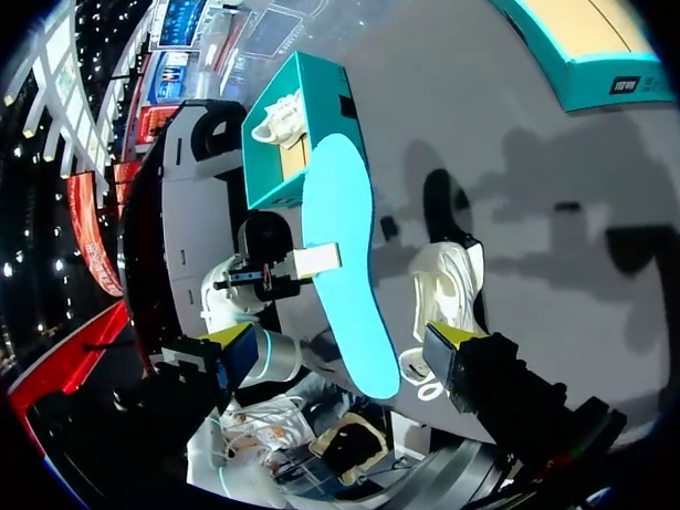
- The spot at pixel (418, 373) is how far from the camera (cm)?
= 26.9
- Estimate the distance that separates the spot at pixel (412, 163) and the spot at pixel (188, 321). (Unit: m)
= 2.567
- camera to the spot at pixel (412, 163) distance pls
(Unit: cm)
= 38.6
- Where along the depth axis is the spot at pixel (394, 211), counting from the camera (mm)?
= 441
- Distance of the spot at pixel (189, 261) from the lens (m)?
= 2.121
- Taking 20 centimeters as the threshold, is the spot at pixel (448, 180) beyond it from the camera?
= yes
